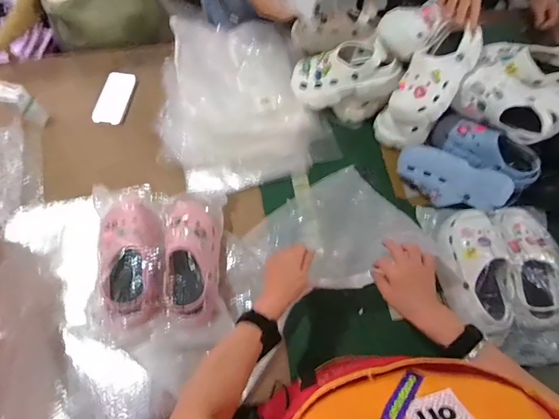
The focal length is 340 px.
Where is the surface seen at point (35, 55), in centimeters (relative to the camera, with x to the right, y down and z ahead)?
(-86.9, -54.9, 121.6)

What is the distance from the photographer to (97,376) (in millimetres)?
660

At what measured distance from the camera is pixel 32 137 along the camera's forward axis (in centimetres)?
89.5

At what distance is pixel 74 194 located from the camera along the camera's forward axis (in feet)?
2.678

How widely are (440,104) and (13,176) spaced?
3.376 feet

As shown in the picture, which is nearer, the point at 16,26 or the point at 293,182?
the point at 293,182

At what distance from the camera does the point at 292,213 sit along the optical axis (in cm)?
81.4

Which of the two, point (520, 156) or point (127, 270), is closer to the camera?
point (127, 270)

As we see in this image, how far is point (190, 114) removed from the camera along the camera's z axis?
0.825m

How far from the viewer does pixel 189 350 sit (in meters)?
0.678

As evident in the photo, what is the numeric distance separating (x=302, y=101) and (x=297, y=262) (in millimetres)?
496

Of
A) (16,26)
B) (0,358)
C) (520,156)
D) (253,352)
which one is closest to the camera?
(253,352)

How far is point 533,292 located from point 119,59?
1269 millimetres

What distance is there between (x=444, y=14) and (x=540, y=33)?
63.6 cm

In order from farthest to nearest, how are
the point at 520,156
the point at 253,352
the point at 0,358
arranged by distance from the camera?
the point at 520,156 > the point at 0,358 > the point at 253,352

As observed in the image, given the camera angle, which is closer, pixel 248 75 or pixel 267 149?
pixel 267 149

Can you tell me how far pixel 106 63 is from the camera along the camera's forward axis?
1070 mm

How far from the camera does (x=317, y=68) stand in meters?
0.844

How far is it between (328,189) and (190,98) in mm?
406

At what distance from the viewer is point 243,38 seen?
961mm

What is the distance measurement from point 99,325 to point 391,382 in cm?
57.3

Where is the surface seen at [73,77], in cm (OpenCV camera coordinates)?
(-62.4, -40.0, 103.5)

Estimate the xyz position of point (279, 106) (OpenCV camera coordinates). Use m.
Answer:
(0.001, -0.268, 0.890)
